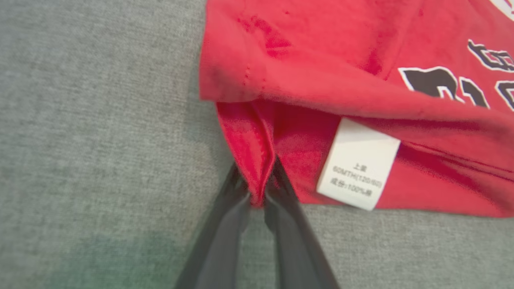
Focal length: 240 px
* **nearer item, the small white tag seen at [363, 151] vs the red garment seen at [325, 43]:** the small white tag
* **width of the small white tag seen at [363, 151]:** 2.6 centimetres
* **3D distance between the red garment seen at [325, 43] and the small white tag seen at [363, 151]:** 7.1 centimetres
